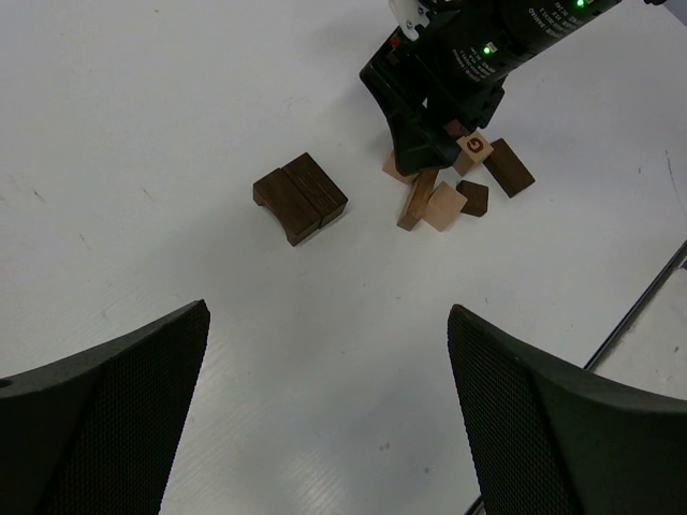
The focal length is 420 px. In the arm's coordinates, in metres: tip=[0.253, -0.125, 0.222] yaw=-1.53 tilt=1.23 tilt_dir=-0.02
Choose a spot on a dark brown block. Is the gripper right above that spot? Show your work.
Dark brown block: at (513, 177)
Going straight down, the gripper lands at: (290, 365)
Offset right in the picture ≈ 0.219 m
Offset up in the picture ≈ 0.196 m
Picture right, in the arm's axes = (cos(yaw), sin(yaw)) = (cos(-1.53), sin(-1.53)) = (0.041, -0.999)
Picture up, in the arm's axes = (-sin(yaw), cos(yaw)) = (0.999, 0.041)
Move = offset right × picture right + offset up × picture up = 0.219 × (0.041, -0.999) + 0.196 × (0.999, 0.041) = (0.205, -0.211) m
New position = tip + move = (0.253, -0.125) + (0.205, -0.211) = (0.458, -0.336) m
Length of the move = √(0.205² + (-0.211)²) = 0.294 m
Lined up (within 0.02 m)? 0.294 ≥ 0.02, so no
